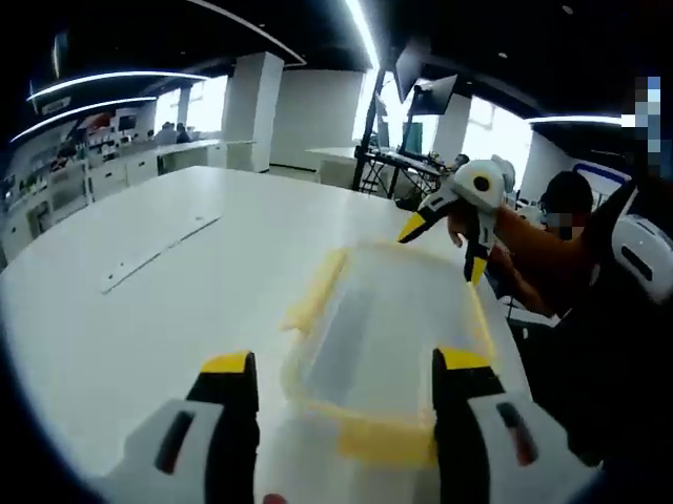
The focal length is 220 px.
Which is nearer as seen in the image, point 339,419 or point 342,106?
point 339,419

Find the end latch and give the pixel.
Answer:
[384,441]

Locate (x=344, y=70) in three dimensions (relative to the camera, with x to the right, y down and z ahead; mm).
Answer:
(81, -3984, 3694)

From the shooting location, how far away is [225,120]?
349.0 cm

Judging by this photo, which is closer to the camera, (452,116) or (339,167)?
(339,167)

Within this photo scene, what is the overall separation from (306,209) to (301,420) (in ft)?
1.556

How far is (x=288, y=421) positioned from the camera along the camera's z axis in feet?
0.437

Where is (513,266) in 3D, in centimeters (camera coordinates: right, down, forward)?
(75.0, 6.5, 74.4)

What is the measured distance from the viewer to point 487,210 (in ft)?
0.883

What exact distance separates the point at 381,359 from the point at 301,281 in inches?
5.80

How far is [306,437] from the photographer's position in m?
0.124

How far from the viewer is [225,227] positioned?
39.4 centimetres

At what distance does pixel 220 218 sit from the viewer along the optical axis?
42.2 cm

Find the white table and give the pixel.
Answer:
(116,315)

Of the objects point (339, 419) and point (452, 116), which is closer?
point (339, 419)

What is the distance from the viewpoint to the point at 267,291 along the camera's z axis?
26.6 centimetres

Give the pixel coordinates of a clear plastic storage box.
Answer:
(384, 320)

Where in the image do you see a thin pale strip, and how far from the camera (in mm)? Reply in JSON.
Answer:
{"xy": [158, 252], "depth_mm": 277}

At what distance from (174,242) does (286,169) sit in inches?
189.70

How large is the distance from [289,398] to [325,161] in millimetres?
2413

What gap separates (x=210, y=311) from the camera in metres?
0.214
